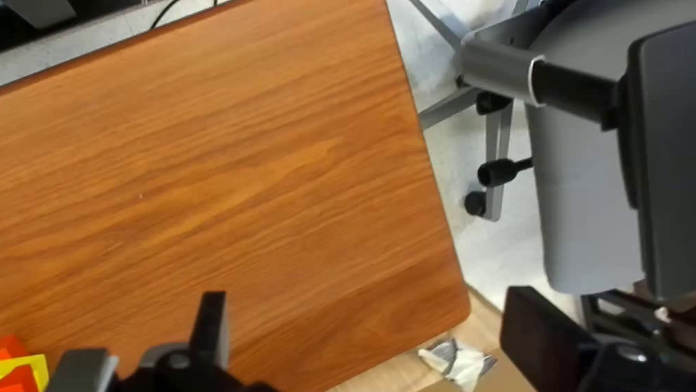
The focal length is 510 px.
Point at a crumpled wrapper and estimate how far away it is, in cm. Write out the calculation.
Location: (457, 363)
Endpoints: (442, 375), (466, 345)
Size in the image = √((466 − 442)² + (375 − 345)²) = 38 px
True size ≈ 3.7 cm
Distance = focal length × true size / size in the image = 510 × 3.7 / 38 = 49.7 cm
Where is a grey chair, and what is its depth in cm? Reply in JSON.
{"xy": [594, 160], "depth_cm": 71.1}
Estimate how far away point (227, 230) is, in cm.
41.6
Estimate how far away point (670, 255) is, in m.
0.507
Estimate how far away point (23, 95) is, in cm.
35.8
